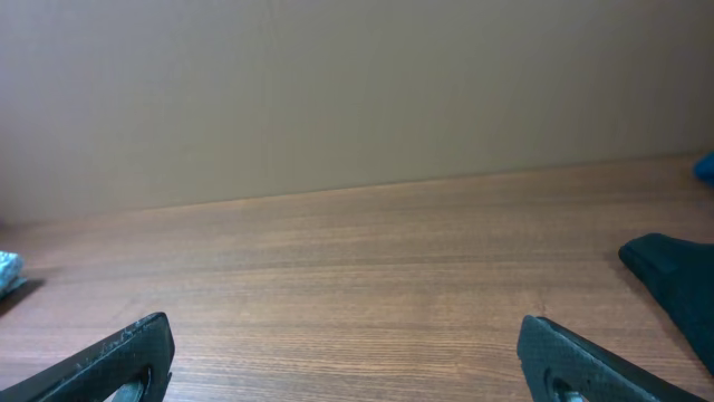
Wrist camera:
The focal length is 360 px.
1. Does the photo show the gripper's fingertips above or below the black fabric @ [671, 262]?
below
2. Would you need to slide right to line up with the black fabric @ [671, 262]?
yes
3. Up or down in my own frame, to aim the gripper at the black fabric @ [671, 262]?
down
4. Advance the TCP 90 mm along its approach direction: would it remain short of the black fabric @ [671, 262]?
yes
